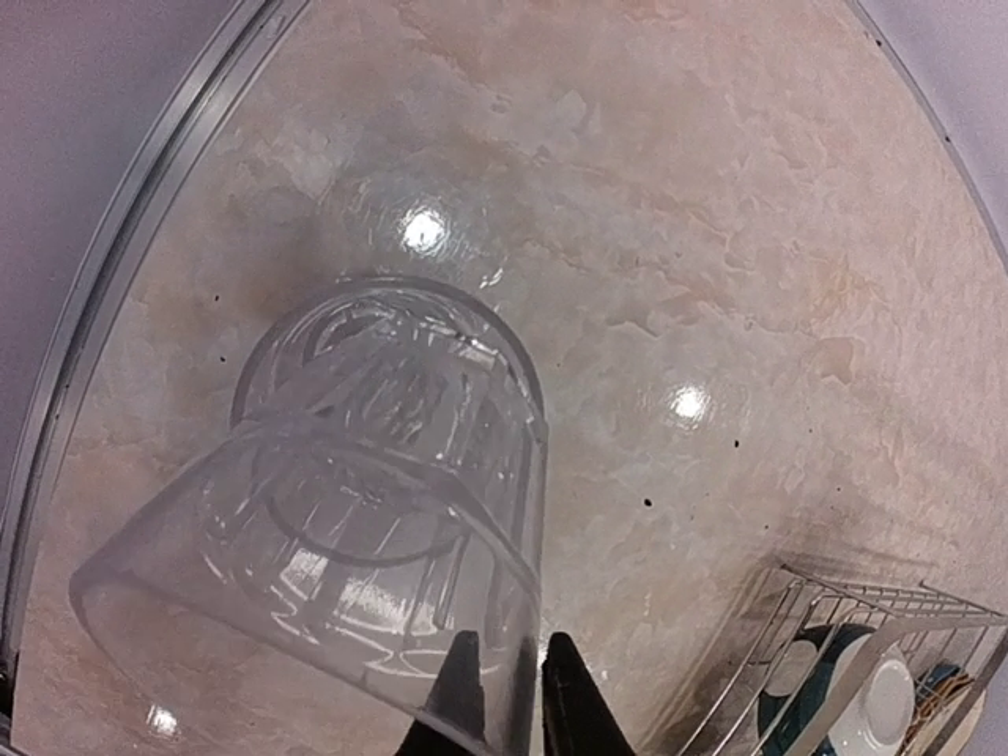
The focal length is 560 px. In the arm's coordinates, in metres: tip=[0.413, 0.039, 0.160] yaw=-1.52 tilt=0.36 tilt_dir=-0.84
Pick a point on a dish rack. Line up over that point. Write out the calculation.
Dish rack: at (796, 597)
Going straight down, the gripper lands at: (412, 428)
Gap right in the image ≈ 0.253 m
Gap up in the image ≈ -0.164 m
Image right, in the arm's axes = (cos(yaw), sin(yaw)) = (cos(-1.52), sin(-1.52)) = (0.051, -0.999)
Image up, in the arm's axes = (-sin(yaw), cos(yaw)) = (0.999, 0.051)
Move = gap right · image right + gap up · image up = 0.253 · (0.051, -0.999) + (-0.164) · (0.999, 0.051) = (-0.151, -0.261) m
Target = tip + move = (0.413, 0.039) + (-0.151, -0.261) = (0.262, -0.222) m
Distance to move = √((-0.151)² + (-0.261)²) = 0.302 m
Lined up before the move (within 0.02 m)? 0.302 ≥ 0.02, so no
